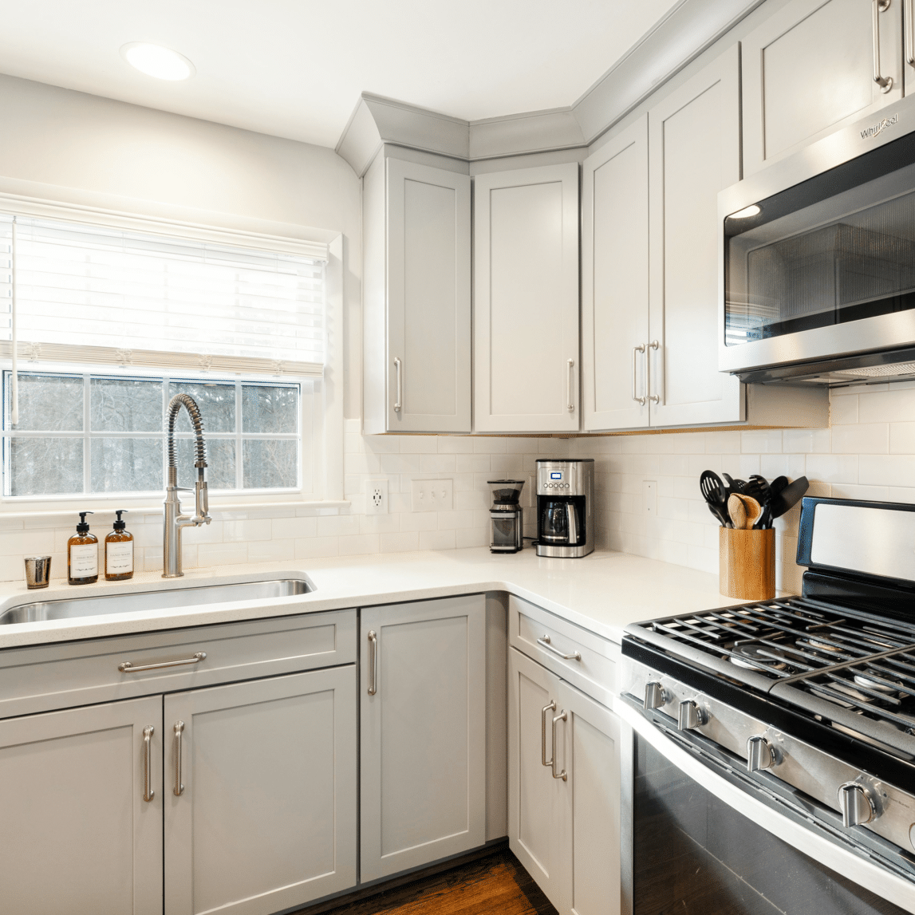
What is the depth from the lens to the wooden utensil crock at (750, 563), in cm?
158.5
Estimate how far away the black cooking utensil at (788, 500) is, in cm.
166.1
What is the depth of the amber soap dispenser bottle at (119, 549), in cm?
192.9
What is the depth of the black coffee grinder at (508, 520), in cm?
246.3
